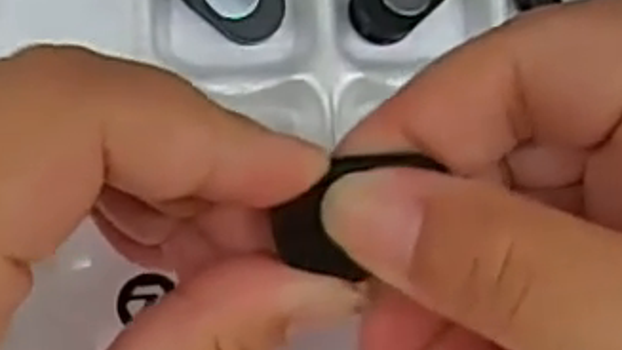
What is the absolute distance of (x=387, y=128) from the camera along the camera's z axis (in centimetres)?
17.0

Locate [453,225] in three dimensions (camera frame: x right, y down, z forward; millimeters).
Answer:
(20, 7, 152)

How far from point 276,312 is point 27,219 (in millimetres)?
47

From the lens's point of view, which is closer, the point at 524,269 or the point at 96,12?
the point at 524,269

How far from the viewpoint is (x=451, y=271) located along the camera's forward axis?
152mm

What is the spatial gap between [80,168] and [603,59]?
0.242 feet

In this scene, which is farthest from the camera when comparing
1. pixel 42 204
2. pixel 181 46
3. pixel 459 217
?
pixel 181 46

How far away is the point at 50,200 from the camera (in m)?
0.13

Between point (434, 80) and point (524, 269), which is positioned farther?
point (434, 80)

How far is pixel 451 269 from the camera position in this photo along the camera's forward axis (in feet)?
0.50

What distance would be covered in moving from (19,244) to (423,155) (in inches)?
2.59

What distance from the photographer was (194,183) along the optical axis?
14.7 cm

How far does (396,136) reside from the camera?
169 mm

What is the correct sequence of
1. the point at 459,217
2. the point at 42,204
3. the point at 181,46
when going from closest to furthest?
the point at 42,204 → the point at 459,217 → the point at 181,46

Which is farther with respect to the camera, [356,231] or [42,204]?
[356,231]

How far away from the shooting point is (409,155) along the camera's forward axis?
0.555 feet

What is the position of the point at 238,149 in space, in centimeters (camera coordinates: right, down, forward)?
(-1.0, -0.4, 15.2)

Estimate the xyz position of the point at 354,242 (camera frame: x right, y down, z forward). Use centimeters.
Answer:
(0.6, 1.0, 16.1)

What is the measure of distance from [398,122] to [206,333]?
44 mm

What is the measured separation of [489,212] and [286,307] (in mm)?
36

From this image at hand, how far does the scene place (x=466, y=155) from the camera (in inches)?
6.58

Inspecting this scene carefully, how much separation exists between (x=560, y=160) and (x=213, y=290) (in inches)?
2.39

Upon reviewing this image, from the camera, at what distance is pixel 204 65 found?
276 millimetres
